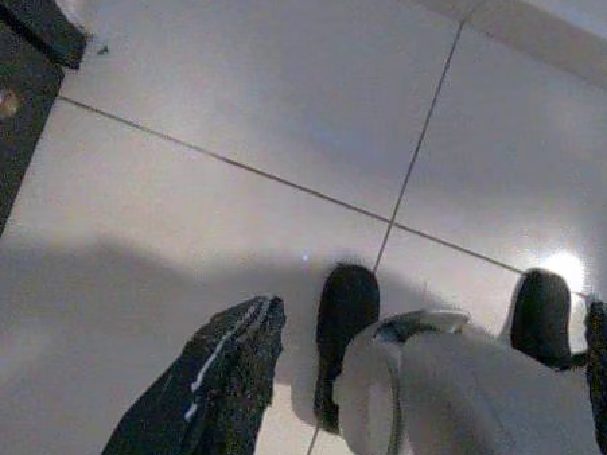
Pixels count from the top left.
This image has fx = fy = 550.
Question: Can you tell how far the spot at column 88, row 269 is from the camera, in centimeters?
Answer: 60.9

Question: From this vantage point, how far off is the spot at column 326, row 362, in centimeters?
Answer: 60.5

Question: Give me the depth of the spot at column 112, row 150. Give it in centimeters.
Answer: 60.9

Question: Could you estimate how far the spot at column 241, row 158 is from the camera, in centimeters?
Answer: 62.1

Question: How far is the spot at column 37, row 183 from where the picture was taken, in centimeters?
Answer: 60.1

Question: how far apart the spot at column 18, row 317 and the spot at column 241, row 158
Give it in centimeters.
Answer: 28.9

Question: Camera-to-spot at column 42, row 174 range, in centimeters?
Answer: 60.2

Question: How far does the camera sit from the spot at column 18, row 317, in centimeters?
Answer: 60.2

